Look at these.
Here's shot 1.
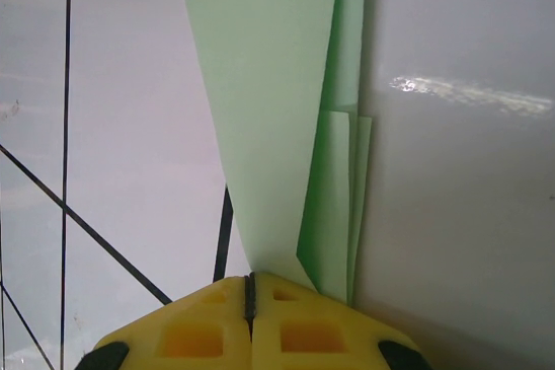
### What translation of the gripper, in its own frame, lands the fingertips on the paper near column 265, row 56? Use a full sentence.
Expressed in the hand's own frame, the displacement to the paper near column 265, row 56 is 0.002 metres to the right, 0.053 metres up and 0.013 metres forward.

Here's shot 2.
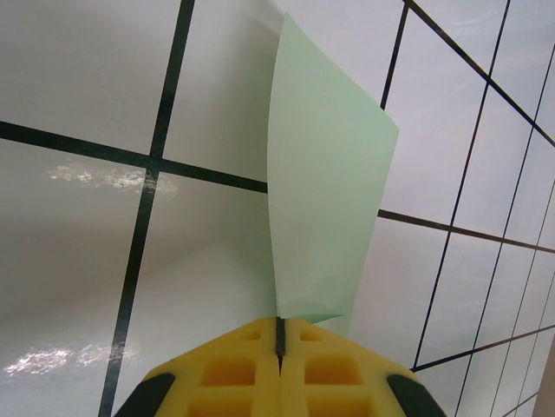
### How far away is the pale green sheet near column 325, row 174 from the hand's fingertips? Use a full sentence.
The distance separating the pale green sheet near column 325, row 174 from the fingertips is 0.077 metres.

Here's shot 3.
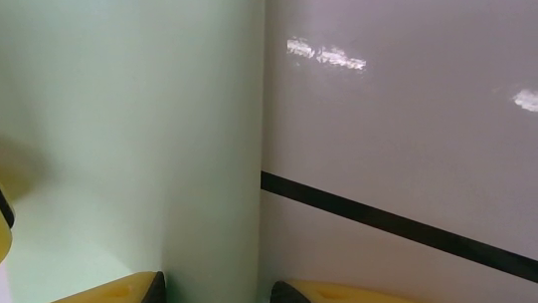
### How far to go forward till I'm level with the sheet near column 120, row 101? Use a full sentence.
Along where the gripper points, the separation between its tips and the sheet near column 120, row 101 is 0.014 metres.

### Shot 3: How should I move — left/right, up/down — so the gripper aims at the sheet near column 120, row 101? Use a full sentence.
In its own frame, the gripper should go toward the sheet near column 120, row 101 by 0.024 metres to the left and 0.042 metres up.

